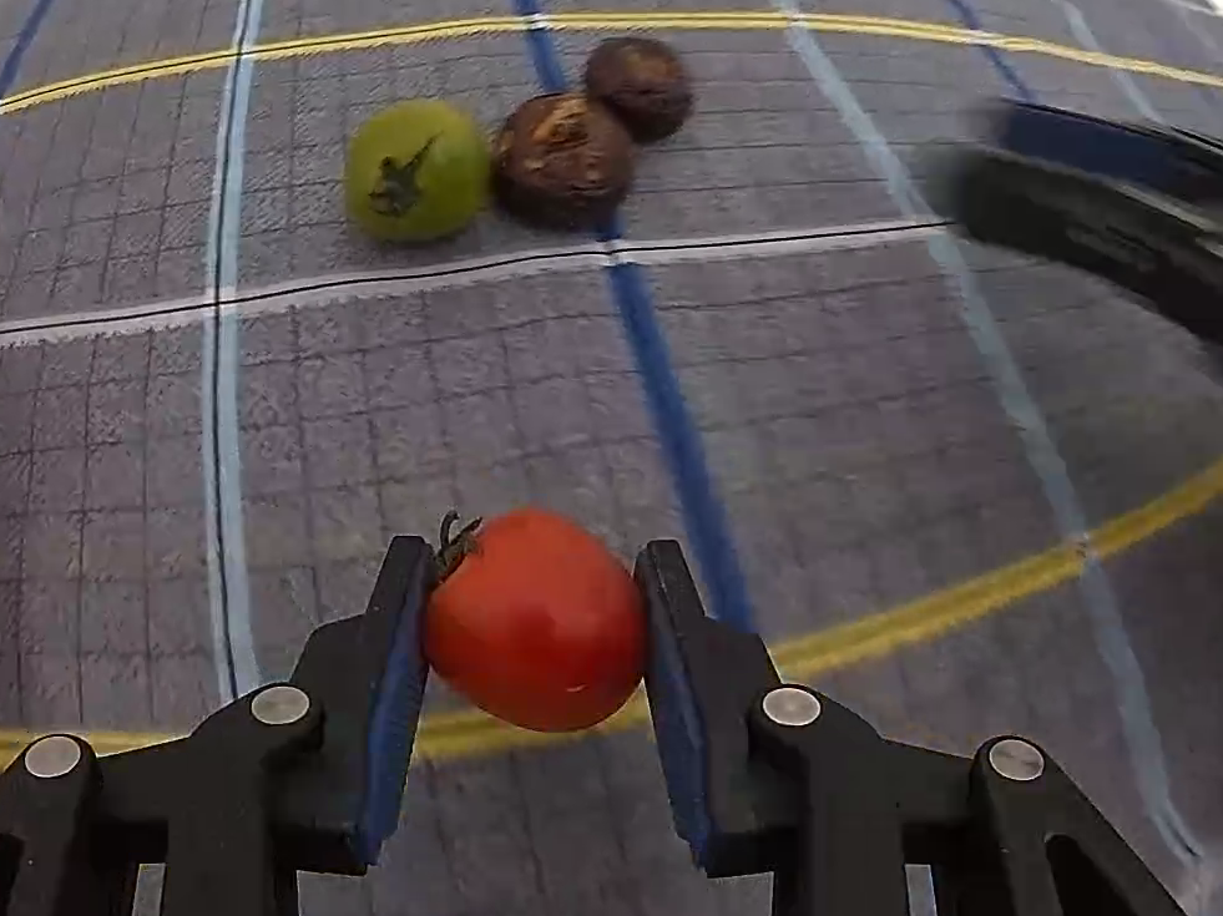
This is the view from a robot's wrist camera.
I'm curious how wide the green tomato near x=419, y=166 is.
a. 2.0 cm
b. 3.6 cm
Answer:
b. 3.6 cm
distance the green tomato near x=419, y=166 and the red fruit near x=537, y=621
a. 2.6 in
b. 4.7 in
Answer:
b. 4.7 in
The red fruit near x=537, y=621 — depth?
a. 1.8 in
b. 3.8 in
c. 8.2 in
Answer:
b. 3.8 in
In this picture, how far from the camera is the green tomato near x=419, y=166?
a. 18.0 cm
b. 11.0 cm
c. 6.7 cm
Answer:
a. 18.0 cm
